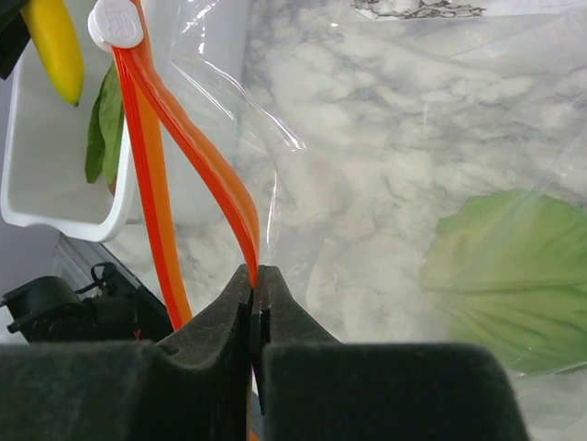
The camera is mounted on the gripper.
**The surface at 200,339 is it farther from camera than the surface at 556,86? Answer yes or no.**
no

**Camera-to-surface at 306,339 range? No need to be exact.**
0.08 m

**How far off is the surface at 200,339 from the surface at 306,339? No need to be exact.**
0.02 m

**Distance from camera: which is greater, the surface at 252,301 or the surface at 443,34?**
the surface at 443,34

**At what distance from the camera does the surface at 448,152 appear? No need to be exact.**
0.30 m

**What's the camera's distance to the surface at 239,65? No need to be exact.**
0.44 m

